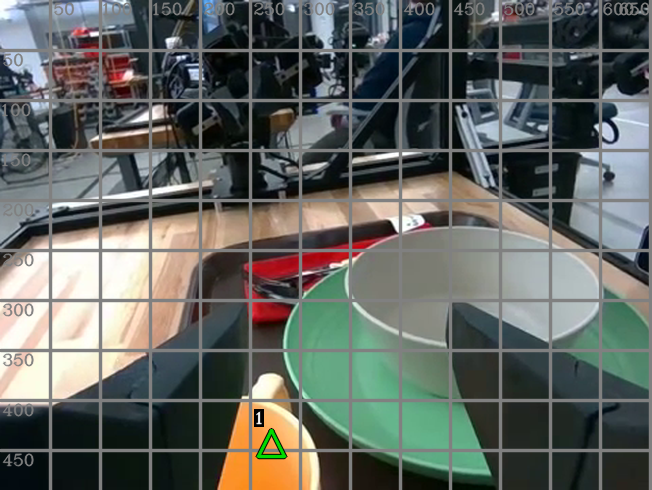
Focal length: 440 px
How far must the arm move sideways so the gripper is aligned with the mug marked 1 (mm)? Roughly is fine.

30 to the left

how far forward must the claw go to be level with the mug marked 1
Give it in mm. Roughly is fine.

63

